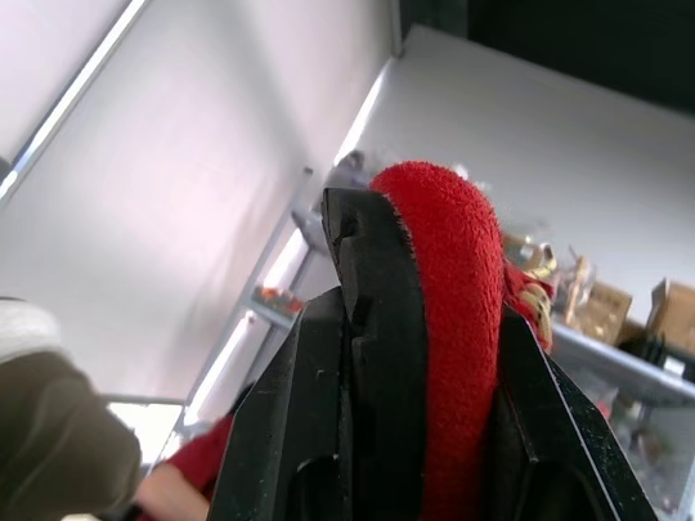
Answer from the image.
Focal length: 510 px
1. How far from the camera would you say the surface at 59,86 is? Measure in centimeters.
102.2 centimetres
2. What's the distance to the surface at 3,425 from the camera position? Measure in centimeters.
18.1 centimetres
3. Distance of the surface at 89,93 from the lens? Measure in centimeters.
108.8 centimetres
